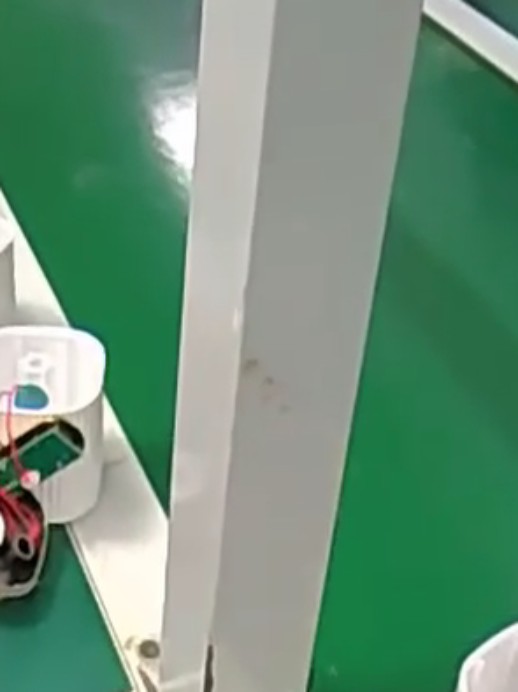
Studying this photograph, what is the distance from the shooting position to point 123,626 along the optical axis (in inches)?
19.15

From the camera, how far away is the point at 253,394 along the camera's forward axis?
0.32 meters

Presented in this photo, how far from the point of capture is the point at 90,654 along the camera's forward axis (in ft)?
1.56

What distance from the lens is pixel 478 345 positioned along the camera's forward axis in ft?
2.22

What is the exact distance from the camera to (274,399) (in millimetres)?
323

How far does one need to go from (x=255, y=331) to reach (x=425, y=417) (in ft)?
1.04

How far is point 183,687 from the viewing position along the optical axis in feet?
1.53

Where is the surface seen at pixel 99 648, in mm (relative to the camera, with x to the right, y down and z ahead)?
(-61, 115, 478)

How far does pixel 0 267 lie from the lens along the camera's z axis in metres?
0.58

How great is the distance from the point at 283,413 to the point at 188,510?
19.4 cm

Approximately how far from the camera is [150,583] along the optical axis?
0.50 metres

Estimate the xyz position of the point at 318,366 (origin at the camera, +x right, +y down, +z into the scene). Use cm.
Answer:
(1.5, 0.5, 32.2)

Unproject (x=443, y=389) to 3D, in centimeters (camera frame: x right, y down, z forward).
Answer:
(9.2, 2.1, 63.8)

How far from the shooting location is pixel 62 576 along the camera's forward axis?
49.6 centimetres
